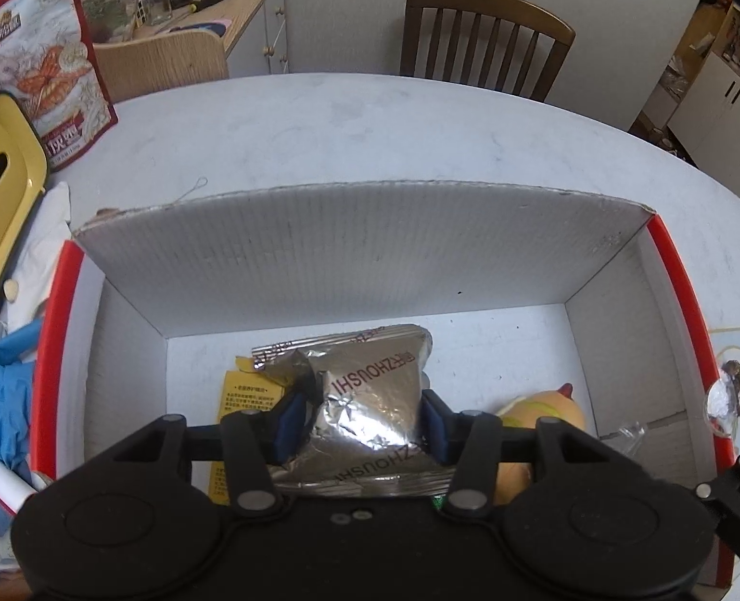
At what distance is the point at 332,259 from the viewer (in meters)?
0.159

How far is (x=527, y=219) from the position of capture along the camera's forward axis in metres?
0.147

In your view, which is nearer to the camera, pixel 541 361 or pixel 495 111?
pixel 541 361

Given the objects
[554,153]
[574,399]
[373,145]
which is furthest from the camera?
[554,153]

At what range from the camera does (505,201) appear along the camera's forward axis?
0.449ft

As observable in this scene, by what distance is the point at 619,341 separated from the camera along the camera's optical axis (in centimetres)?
17.6

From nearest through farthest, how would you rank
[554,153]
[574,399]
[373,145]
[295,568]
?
1. [295,568]
2. [574,399]
3. [373,145]
4. [554,153]

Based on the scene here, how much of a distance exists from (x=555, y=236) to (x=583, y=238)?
0.061ft

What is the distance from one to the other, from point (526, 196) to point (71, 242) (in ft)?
0.614

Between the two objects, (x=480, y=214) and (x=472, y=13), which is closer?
(x=480, y=214)

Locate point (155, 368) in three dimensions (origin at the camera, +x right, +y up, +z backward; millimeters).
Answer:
(-122, -38, -176)

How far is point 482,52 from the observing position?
0.779 meters

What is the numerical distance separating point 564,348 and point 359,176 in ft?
0.655

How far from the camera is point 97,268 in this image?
0.394 ft

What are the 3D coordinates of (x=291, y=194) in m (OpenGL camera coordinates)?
(-0.028, 0.038, -0.122)

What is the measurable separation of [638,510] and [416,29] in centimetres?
95.0

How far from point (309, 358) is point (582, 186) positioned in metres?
0.320

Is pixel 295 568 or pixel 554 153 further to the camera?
pixel 554 153

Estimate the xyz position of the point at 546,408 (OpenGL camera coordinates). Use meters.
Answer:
(0.089, -0.053, -0.160)

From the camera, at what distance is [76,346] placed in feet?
0.334

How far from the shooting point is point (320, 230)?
14.1cm

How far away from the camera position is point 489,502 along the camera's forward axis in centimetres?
5.6

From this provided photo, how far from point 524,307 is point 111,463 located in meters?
0.238
